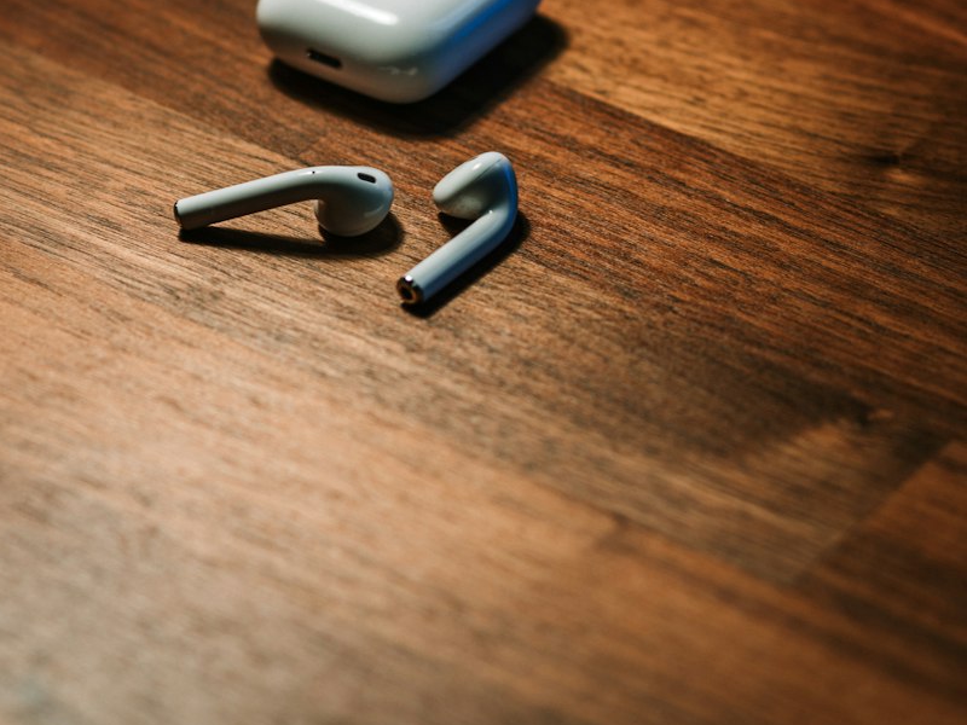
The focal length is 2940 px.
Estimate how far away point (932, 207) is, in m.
0.54
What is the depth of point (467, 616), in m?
0.47
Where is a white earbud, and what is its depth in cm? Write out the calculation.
Position in the image: (312, 184)
Edges: (174, 204), (391, 195)
Size in pixels = √((391 - 174)² + (204 - 195)²) = 217 px
Actual size ≈ 3.9 cm
Distance = focal length × actual size / size in pixels = 2940 × 3.9 / 217 = 52.8 cm
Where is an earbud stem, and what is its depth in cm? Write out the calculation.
Position in the image: (247, 198)
Edges: (174, 215), (319, 183)
Size in pixels = √((319 - 174)² + (215 - 183)²) = 148 px
Actual size ≈ 2.7 cm
Distance = focal length × actual size / size in pixels = 2940 × 2.7 / 148 = 53.6 cm
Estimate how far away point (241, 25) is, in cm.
58.4
